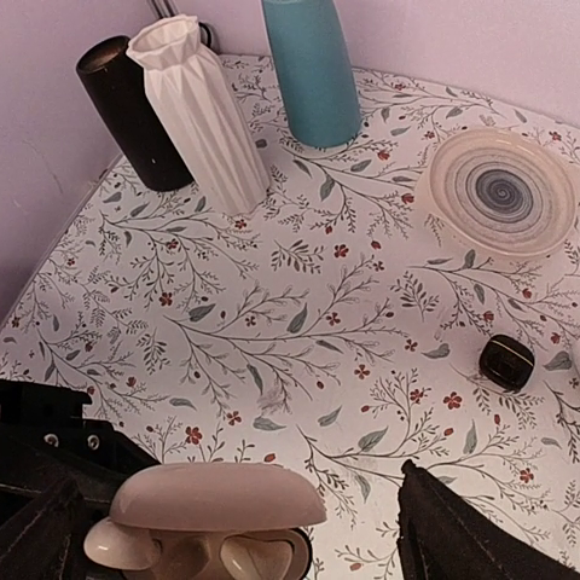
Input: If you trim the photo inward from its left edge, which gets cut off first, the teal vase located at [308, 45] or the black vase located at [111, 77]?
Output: the black vase
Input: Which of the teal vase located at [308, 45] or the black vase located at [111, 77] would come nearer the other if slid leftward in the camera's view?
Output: the teal vase
